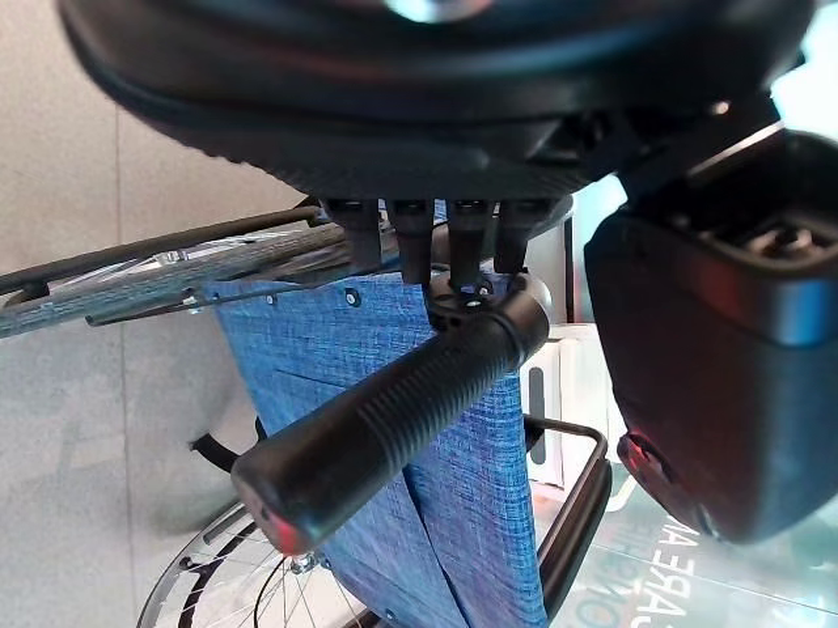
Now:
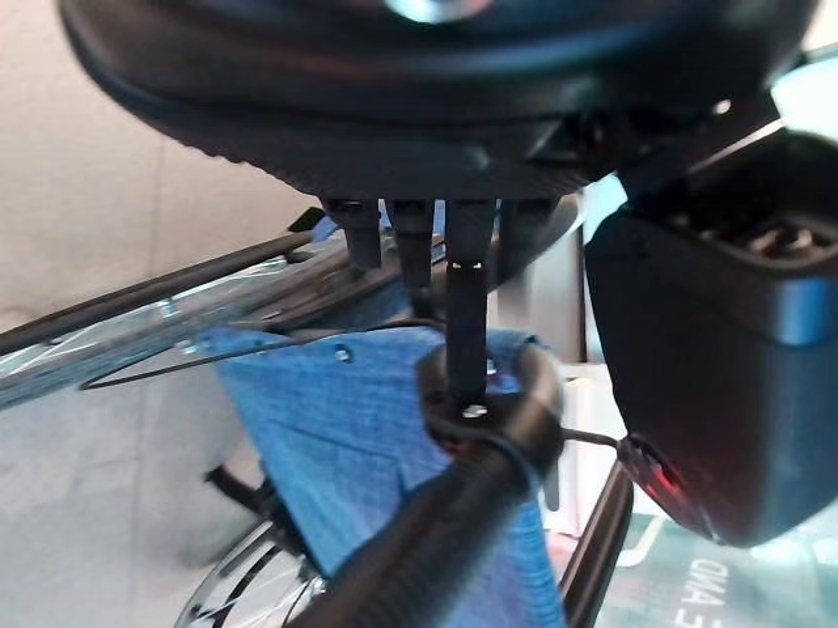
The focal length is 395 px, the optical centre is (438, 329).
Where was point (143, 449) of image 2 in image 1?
[128, 422]
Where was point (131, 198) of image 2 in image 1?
[90, 166]
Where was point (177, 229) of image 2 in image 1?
[142, 198]
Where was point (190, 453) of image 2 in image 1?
[177, 424]
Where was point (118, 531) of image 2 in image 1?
[111, 501]
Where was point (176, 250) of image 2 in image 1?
[143, 220]
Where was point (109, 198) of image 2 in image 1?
[67, 167]
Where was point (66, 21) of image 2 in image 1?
on the gripper
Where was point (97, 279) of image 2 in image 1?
[63, 253]
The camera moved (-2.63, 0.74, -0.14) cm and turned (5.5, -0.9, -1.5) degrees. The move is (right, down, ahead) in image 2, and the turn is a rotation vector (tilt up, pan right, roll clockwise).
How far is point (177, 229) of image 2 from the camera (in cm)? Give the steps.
In image 1: (142, 198)
Lens distortion: small
With the camera's turn undone = (142, 198) rotated by (-5.5, 0.9, 1.5) degrees = (162, 233)
Parallax in x = 162 - 177 = -15 px
Pixels from centre = 162 - 438 = -276 px
Depth = (focal length * move right - pixels from centre * move ahead) / parallax = (395 * (-2.63) - (-276) * (-0.14)) / (-15) = (-1038.85 - 38.64) / (-15) = -1077.49 / (-15) = 71.8 cm
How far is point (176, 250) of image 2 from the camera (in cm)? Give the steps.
In image 1: (143, 220)
Lens distortion: small
With the camera's turn undone = (143, 220) rotated by (-5.5, 0.9, 1.5) degrees = (161, 254)
Parallax in x = 161 - 176 = -15 px
Pixels from centre = 161 - 438 = -277 px
Depth = (focal length * move right - pixels from centre * move ahead) / parallax = (395 * (-2.63) - (-277) * (-0.14)) / (-15) = (-1038.85 - 38.78) / (-15) = -1077.63 / (-15) = 71.8 cm
